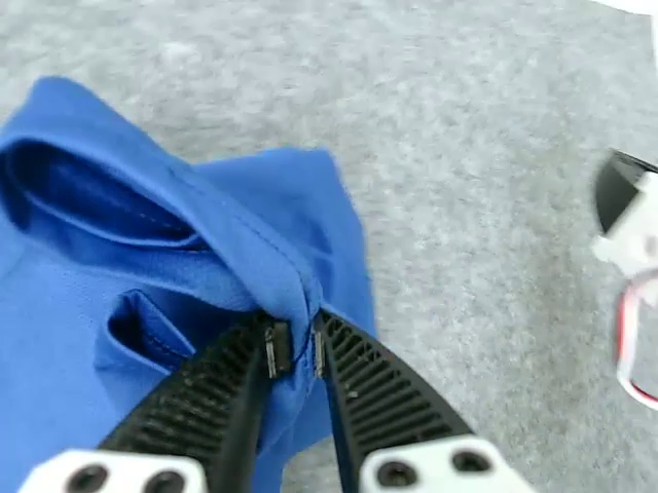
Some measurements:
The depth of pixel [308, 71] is 24.7 cm.
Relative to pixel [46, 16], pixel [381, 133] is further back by 5.2 cm.
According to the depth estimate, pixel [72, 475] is 6.9 cm from the camera.
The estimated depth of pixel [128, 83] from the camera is 21.0 cm.
